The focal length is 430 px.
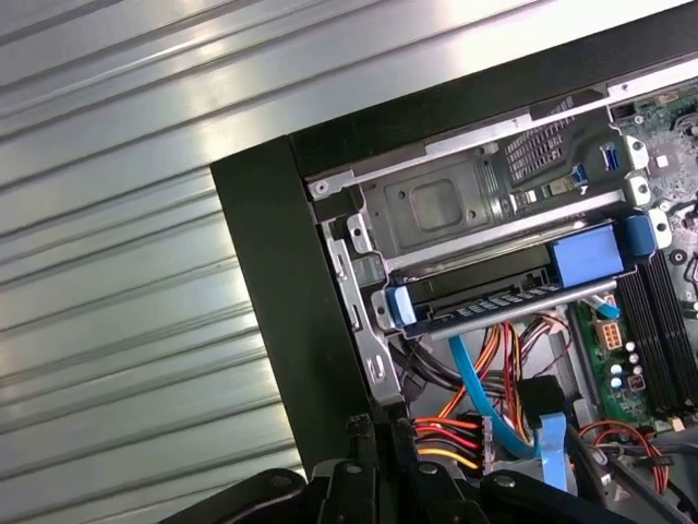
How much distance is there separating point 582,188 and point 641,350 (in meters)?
0.17

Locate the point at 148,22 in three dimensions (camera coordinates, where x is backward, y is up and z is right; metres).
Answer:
(-0.356, 0.205, -0.167)

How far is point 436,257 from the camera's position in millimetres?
194

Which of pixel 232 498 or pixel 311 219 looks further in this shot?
pixel 311 219

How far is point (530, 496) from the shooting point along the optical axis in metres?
0.10

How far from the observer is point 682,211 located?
31.7 centimetres

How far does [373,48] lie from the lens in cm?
34.6

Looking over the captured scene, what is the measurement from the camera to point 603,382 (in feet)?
1.07

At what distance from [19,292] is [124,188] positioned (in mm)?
134

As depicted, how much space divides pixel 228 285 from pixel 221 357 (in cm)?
6.2

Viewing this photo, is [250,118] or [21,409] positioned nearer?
[250,118]

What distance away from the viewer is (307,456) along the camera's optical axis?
18.1cm

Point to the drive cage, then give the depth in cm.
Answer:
(437,207), 34.3 cm

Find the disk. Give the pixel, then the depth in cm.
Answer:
(496, 297), 19.5 cm

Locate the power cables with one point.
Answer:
(448,436)

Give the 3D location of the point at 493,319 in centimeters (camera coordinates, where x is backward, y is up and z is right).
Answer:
(-19.9, -2.4, 6.7)

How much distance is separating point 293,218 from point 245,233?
0.02 meters

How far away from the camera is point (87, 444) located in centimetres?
37.7

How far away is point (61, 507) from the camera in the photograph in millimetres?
381

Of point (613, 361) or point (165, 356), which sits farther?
point (165, 356)
